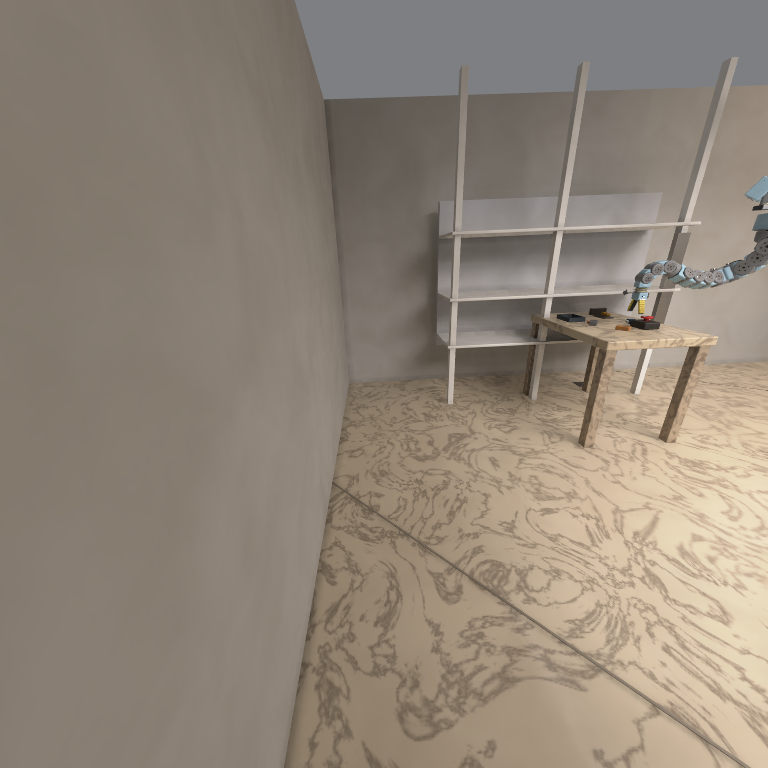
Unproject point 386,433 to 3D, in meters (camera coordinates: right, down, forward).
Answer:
(0.020, 0.399, 2.514)

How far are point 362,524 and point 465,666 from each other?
0.75m

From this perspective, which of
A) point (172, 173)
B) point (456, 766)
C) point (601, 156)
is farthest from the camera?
point (601, 156)

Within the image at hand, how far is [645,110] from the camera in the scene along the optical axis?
8.894 feet

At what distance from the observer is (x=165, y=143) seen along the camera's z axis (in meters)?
0.50

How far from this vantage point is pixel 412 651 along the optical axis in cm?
112.4

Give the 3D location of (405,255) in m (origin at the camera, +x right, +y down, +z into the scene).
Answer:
(0.212, -1.267, 3.074)

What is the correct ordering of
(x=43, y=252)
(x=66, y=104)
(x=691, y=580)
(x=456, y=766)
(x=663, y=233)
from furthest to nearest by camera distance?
1. (x=663, y=233)
2. (x=691, y=580)
3. (x=456, y=766)
4. (x=66, y=104)
5. (x=43, y=252)

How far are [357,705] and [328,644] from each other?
21.0 centimetres

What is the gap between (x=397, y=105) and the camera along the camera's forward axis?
2630 millimetres

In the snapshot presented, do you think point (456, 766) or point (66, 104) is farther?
point (456, 766)

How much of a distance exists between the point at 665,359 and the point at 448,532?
3697 mm

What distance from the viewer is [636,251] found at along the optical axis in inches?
116.38

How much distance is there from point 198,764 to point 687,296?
4800 millimetres

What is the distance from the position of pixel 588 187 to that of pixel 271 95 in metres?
3.05

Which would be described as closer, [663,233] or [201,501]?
[201,501]

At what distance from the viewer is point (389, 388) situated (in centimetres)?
336.8

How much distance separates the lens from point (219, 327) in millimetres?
644

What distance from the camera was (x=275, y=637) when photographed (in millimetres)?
867

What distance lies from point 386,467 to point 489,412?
1.18m

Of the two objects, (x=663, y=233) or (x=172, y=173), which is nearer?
(x=172, y=173)

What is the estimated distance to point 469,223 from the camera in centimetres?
280.9

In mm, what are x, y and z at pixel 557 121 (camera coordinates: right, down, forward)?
(1511, -2286, 2715)
